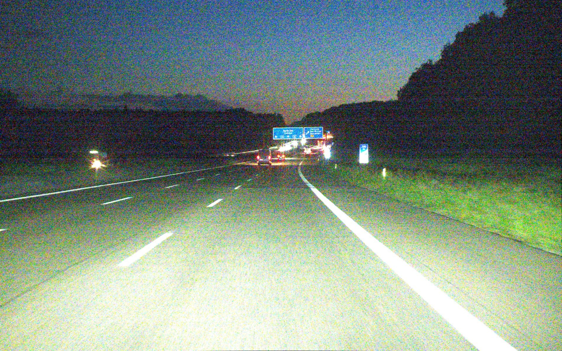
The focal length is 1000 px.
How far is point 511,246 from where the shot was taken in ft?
60.7

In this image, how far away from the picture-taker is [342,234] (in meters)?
21.2

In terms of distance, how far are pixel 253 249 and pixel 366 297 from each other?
20.1 ft

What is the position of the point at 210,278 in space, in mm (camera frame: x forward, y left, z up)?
(13213, 909, -1391)

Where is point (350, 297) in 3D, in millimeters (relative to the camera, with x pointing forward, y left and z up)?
(11411, -814, -1418)

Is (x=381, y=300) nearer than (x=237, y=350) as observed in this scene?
No

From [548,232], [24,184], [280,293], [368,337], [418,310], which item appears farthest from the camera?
[24,184]

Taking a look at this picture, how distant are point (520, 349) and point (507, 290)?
3.92 m

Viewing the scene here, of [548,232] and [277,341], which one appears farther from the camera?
[548,232]

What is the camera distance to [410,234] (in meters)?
21.5

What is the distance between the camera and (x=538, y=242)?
1898cm

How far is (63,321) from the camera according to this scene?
9583 mm

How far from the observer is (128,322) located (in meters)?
9.60

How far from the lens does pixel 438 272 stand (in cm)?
1402

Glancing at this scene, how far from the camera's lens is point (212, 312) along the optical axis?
10.2 metres

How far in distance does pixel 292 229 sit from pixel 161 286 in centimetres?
1072

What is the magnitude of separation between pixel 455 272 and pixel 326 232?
772 centimetres

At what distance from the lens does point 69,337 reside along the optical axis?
8.67 meters

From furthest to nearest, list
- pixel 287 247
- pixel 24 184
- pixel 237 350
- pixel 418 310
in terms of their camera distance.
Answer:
1. pixel 24 184
2. pixel 287 247
3. pixel 418 310
4. pixel 237 350

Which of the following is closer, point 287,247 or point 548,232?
point 287,247

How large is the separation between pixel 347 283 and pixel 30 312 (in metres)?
4.27

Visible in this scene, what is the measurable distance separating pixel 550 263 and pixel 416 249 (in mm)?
2920

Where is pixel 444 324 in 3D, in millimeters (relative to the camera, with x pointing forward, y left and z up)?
(9671, -1593, -1459)
